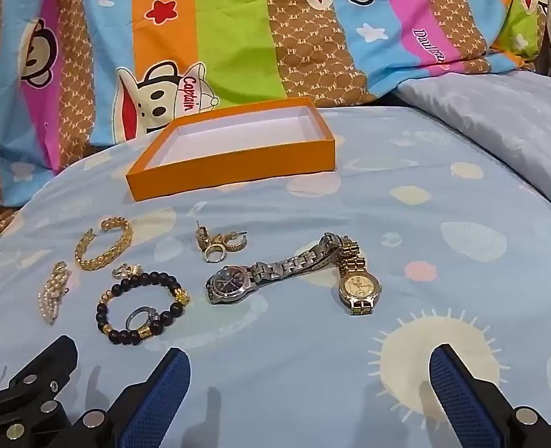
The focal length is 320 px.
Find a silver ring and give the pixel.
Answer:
(138, 317)

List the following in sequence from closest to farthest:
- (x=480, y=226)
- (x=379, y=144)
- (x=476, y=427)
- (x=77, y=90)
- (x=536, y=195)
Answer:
1. (x=476, y=427)
2. (x=480, y=226)
3. (x=536, y=195)
4. (x=379, y=144)
5. (x=77, y=90)

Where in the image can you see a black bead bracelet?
[104, 316]

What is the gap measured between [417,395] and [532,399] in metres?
0.06

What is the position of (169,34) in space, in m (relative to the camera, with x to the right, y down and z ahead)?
(-0.224, -0.393, 0.546)

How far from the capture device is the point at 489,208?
0.727 feet

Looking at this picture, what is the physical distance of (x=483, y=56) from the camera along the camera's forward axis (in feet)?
1.91

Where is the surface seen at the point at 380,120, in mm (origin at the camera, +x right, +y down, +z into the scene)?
(146, -153, 426)

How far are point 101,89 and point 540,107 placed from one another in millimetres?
840

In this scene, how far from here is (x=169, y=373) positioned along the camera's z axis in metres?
0.10

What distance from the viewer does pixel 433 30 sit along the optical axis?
1.903ft

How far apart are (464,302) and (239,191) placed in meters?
0.21

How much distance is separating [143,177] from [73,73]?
55.2 centimetres

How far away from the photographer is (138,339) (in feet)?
0.54

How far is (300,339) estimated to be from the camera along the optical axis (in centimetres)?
15.5

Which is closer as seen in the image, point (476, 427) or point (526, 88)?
point (476, 427)

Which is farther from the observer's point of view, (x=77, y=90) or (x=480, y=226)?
(x=77, y=90)

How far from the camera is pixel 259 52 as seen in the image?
55.4 centimetres

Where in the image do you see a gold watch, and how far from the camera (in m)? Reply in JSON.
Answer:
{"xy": [355, 288], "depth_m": 0.169}

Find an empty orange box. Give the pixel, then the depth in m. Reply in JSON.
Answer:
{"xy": [232, 172], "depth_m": 0.300}

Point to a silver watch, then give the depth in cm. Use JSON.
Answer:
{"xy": [253, 278], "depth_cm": 19.0}

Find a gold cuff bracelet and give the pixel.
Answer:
(104,257)

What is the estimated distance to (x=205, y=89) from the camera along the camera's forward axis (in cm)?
57.3
